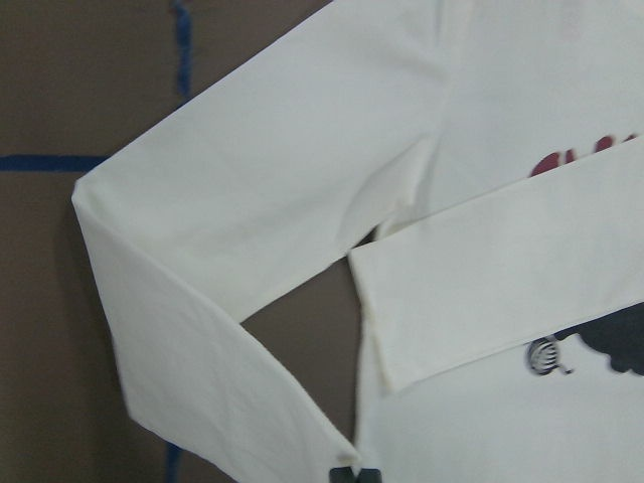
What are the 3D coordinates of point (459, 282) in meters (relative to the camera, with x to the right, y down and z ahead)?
(0.103, 0.028, 0.351)

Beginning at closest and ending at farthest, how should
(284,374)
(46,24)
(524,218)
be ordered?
1. (284,374)
2. (46,24)
3. (524,218)

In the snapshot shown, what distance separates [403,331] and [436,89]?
17.6 cm

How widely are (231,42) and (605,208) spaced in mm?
312

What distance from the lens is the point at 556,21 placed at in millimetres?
348

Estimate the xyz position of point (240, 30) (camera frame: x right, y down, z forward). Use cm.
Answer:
(-5.2, -13.6, 29.7)

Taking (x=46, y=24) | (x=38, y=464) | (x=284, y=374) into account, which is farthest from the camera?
(x=38, y=464)

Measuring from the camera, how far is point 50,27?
27.1 centimetres

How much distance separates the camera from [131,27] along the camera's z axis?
282 millimetres

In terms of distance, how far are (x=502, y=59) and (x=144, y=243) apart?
0.924ft

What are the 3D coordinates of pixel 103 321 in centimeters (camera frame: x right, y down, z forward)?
(-13.9, 4.9, 29.6)

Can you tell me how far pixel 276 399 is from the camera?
0.215 metres

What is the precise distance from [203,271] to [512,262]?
23.0 cm

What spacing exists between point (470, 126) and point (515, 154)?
0.142 feet

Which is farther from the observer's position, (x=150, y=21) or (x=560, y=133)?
(x=560, y=133)

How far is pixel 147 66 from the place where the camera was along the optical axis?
0.287m

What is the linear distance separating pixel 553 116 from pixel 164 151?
0.935 feet

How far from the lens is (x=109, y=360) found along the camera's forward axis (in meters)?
0.298

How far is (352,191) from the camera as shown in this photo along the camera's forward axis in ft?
1.058

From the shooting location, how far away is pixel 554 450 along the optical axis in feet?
1.285

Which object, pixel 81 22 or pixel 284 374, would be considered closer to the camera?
pixel 284 374

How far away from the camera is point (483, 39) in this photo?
0.336 metres

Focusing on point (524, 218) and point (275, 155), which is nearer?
point (275, 155)
